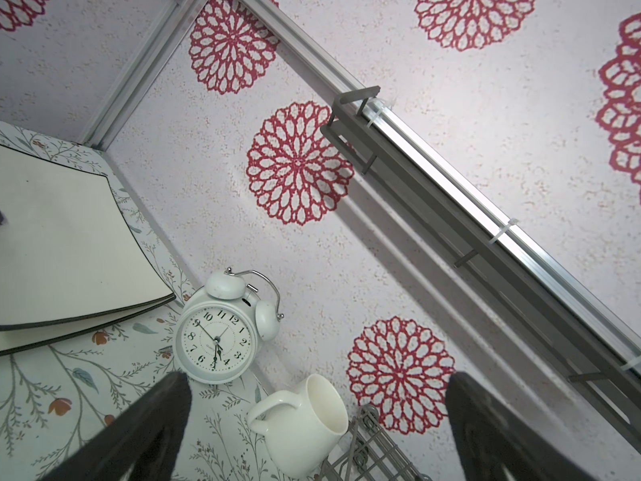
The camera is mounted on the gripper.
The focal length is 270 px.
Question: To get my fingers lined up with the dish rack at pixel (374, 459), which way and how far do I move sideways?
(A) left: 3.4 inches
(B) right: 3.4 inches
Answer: B

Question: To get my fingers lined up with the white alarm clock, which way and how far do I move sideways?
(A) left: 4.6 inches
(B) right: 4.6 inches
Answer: A

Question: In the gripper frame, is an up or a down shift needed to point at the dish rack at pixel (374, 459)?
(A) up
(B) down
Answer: B

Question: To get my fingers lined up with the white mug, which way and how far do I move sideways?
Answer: Left: 0.8 inches

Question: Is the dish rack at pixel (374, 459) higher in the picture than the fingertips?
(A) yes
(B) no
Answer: B

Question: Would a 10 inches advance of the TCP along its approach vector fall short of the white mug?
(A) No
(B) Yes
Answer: A

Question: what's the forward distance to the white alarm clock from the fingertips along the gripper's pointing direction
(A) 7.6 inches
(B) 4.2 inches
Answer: A

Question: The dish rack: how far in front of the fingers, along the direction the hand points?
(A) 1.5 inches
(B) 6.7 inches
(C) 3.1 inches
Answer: B

